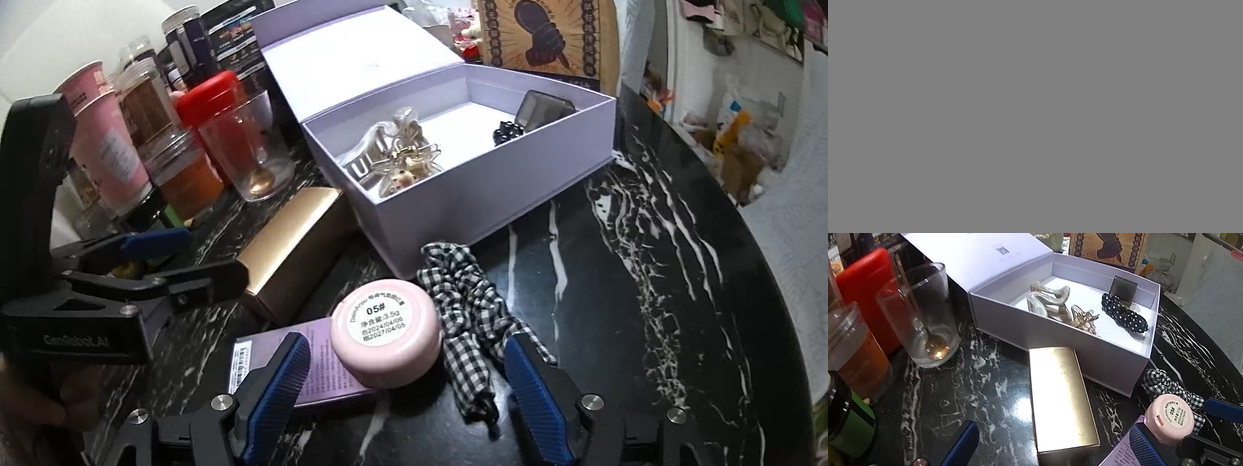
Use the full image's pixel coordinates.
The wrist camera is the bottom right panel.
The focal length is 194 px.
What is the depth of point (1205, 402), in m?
0.157
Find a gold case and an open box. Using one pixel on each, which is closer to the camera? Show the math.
Gold case: pixel (1063, 400), depth ≈ 14.7 cm
Open box: pixel (1040, 332), depth ≈ 19.8 cm
Comparison: 14.7 < 19.8
Closer to the camera: gold case
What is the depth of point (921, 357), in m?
0.188
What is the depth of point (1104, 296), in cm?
29.1
